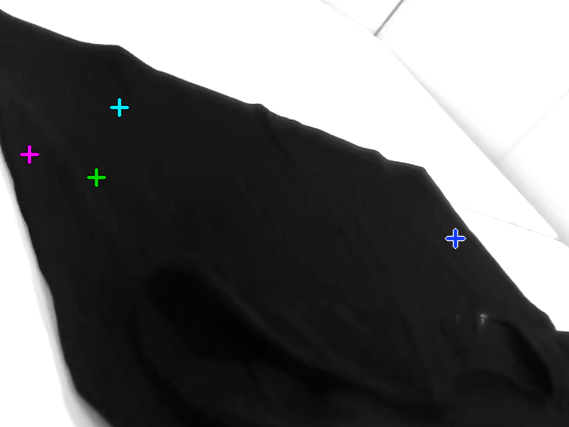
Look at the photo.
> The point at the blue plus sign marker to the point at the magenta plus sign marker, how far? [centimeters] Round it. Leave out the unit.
43
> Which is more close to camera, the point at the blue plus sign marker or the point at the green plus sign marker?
point at the green plus sign marker
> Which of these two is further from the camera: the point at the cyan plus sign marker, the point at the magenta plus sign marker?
point at the cyan plus sign marker
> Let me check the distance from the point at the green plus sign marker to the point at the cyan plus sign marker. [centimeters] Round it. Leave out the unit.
9
